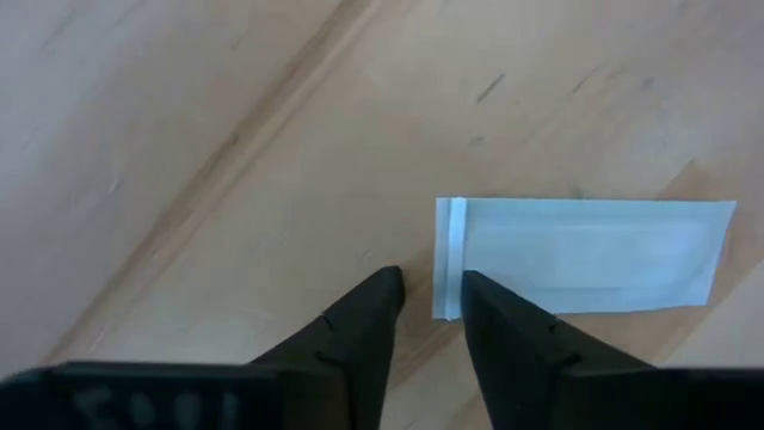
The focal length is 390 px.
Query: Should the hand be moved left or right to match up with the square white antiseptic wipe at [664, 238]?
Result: right
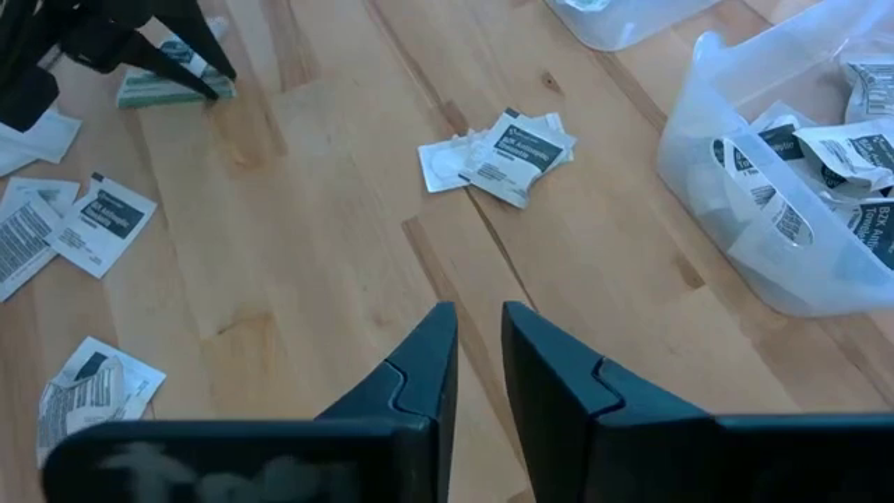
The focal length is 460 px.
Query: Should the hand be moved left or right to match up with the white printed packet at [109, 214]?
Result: left
